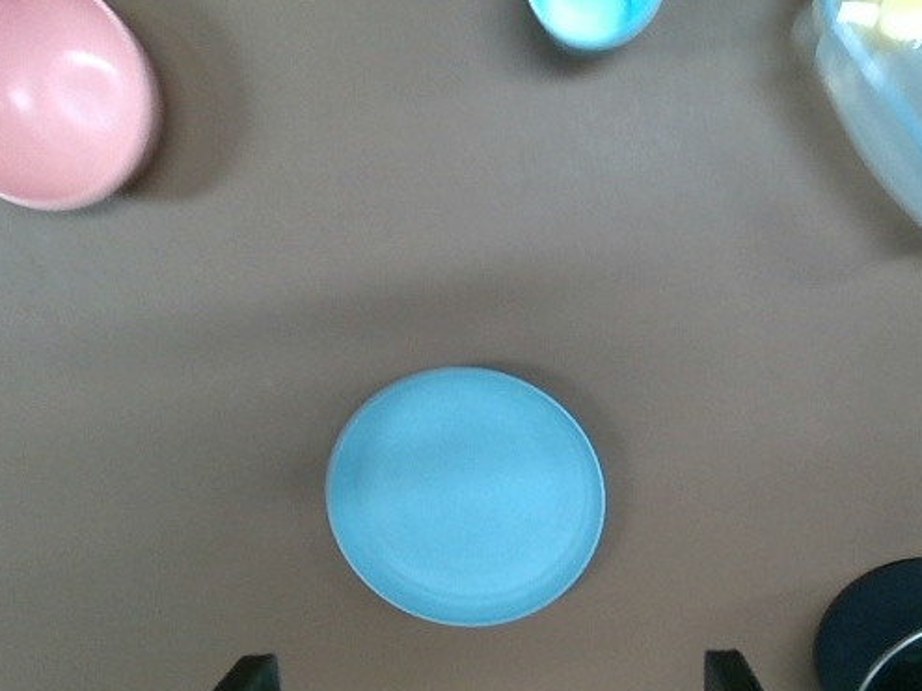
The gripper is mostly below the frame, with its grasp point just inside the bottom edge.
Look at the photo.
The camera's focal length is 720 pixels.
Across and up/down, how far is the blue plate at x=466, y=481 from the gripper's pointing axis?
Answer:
Left by 42 mm, down by 44 mm
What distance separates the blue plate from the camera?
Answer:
535 mm
